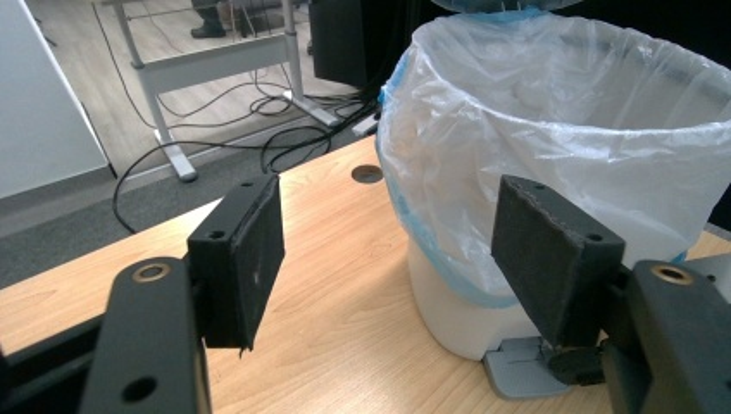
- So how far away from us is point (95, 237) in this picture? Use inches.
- approximately 53.2 inches
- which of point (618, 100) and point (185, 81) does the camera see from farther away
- point (185, 81)
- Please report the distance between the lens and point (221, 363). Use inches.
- approximately 13.3 inches
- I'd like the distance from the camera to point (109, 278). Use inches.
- approximately 16.2 inches
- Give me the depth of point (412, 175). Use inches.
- approximately 10.2 inches
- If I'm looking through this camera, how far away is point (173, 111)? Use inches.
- approximately 82.3 inches
